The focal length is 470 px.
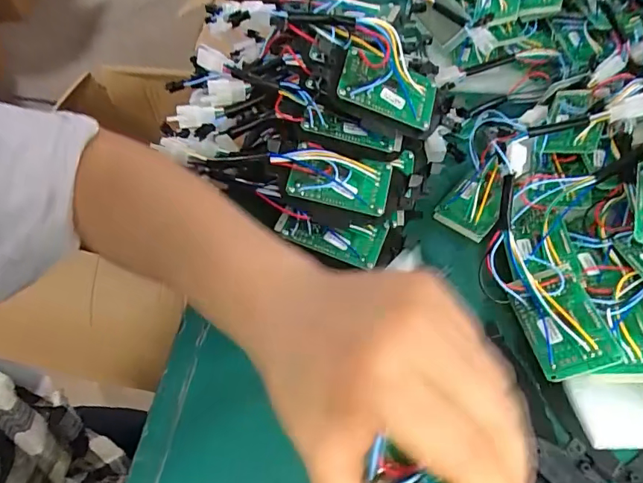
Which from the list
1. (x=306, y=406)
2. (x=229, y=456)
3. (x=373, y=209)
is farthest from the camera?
(x=373, y=209)

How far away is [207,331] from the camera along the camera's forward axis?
34.3 cm

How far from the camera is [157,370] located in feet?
2.50

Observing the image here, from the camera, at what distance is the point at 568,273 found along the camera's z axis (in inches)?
13.48

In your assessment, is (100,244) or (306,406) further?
(100,244)

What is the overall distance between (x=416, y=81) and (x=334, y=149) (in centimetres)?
8.6

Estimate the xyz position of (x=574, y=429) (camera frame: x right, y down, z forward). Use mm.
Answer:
(159, 118, 294)

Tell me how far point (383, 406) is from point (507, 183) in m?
0.27

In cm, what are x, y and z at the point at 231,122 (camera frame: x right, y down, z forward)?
(-8.0, -10.6, 42.4)

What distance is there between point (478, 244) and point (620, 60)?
24.9 cm

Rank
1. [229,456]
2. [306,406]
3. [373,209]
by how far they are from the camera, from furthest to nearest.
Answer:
[373,209], [229,456], [306,406]

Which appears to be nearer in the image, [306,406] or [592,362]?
[306,406]

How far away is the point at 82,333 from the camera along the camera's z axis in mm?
752

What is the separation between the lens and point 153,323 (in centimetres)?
73.0

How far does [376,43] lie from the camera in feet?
1.28

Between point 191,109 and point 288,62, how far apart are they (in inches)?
3.62

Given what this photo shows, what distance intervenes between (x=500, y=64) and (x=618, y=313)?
30.6cm

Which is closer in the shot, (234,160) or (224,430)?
(224,430)

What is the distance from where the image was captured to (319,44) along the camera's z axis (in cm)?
37.2

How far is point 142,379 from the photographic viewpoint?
0.77 meters

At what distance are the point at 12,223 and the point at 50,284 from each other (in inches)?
19.99

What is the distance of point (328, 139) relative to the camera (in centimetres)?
37.8

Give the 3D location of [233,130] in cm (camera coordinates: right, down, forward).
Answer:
(-7.9, -10.0, 42.8)
